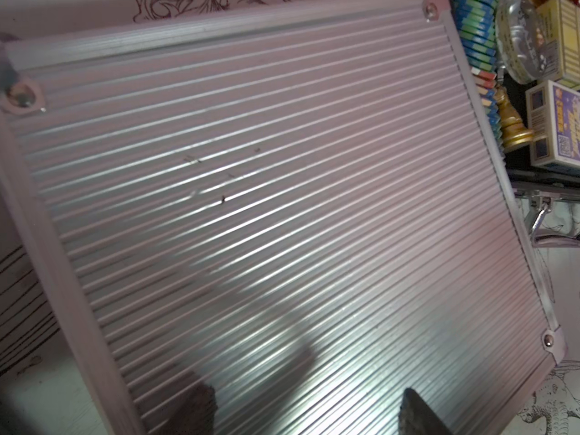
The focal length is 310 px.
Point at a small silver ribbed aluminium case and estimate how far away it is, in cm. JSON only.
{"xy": [249, 173], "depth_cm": 11.2}
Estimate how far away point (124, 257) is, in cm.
9.4
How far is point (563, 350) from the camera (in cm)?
17.6
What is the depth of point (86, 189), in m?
0.091
